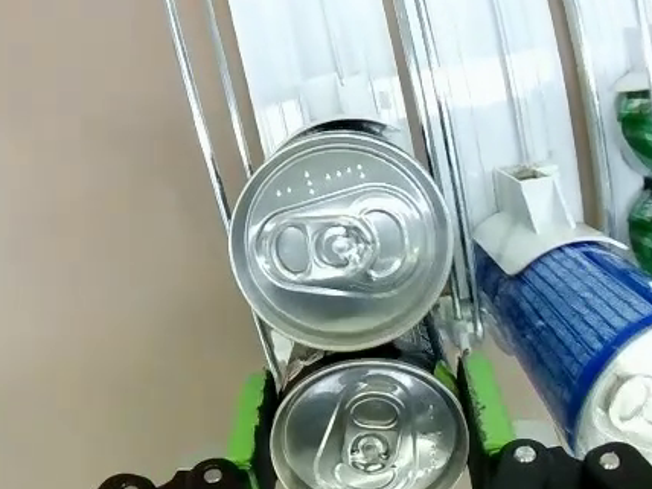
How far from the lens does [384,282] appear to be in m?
0.126

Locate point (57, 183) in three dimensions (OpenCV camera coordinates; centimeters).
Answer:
(-13.4, -3.0, 25.3)

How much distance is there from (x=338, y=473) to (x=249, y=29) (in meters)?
0.180

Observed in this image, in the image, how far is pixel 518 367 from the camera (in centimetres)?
27.1

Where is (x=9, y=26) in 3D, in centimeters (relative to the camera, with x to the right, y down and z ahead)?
(-15.9, -11.0, 23.2)

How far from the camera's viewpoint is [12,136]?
247mm

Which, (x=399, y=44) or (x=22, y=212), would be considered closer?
(x=399, y=44)

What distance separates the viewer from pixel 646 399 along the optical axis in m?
0.116

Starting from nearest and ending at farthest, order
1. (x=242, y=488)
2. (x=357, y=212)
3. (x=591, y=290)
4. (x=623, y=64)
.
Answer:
1. (x=242, y=488)
2. (x=357, y=212)
3. (x=591, y=290)
4. (x=623, y=64)

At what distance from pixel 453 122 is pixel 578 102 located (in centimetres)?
6.1

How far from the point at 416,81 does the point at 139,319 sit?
0.177 meters

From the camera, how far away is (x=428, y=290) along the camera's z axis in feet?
0.414

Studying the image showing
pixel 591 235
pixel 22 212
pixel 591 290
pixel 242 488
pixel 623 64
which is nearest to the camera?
pixel 242 488

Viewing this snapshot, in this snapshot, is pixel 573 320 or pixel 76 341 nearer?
pixel 573 320

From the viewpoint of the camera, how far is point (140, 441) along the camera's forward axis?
29.1cm

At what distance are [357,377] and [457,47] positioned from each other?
0.521 ft

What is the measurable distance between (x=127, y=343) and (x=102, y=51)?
148 mm

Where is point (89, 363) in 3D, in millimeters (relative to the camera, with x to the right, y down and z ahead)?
(-129, 65, 279)

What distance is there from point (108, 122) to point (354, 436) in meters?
0.190

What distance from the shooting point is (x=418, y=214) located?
4.81 inches

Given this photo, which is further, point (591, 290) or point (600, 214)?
point (600, 214)

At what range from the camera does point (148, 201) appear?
0.254 metres

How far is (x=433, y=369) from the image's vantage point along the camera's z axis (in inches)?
5.27
